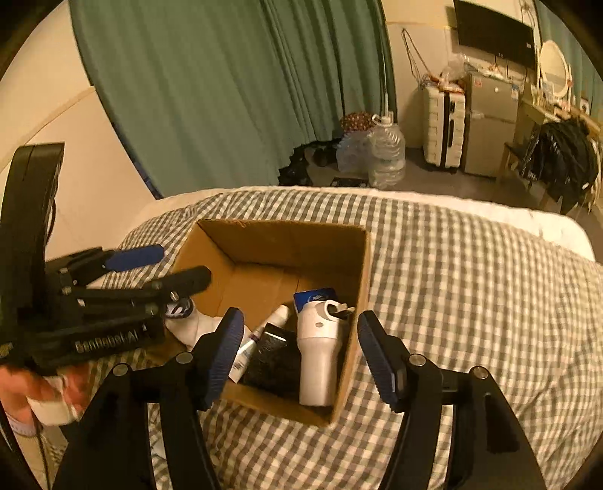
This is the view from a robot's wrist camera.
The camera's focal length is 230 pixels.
Compare pixel column 343, row 212 with pixel column 450, row 411: which one is closer to the camera?
pixel column 450, row 411

quick check: pixel column 432, row 342 or pixel column 345, row 192 closer to cam?
pixel column 432, row 342

In this picture, how far from the camera is pixel column 128, row 258, in centimeters?
16.2

Compared with pixel column 493, row 295, is pixel column 245, row 137 closer to the camera?
no

What distance separates pixel column 450, row 411 from pixel column 345, row 192, in centimeters?
49.1

